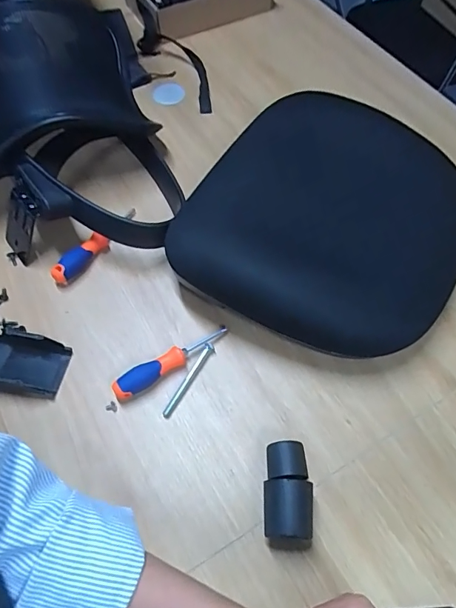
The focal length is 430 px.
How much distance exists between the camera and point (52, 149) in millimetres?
771

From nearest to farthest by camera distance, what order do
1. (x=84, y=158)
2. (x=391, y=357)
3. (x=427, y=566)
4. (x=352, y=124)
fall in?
1. (x=427, y=566)
2. (x=391, y=357)
3. (x=352, y=124)
4. (x=84, y=158)

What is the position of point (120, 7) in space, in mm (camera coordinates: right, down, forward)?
(-268, -736, 1149)

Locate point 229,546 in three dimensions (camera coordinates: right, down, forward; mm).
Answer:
(2, 293, 494)

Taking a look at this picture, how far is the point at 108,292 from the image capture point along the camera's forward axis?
27.65 inches

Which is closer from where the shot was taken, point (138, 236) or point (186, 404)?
point (186, 404)

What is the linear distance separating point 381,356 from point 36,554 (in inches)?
19.39

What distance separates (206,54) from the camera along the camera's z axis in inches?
45.07

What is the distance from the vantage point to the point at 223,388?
0.607 m

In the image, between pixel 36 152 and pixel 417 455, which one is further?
pixel 36 152

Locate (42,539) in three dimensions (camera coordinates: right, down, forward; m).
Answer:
(-0.133, 0.169, 0.296)

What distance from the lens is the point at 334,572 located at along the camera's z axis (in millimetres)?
478

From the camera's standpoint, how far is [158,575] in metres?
0.312

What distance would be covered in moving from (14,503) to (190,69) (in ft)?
3.249

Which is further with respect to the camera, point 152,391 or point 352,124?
point 352,124

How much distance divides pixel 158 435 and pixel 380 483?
299mm

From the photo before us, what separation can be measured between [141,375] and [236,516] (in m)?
0.225

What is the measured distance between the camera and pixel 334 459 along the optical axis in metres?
0.548

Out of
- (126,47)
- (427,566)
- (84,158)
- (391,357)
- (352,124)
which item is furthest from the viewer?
(126,47)

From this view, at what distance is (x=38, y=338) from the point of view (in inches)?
24.44

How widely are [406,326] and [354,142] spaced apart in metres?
0.314

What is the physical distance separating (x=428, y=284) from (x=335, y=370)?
0.187 metres

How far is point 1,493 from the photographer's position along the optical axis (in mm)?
295
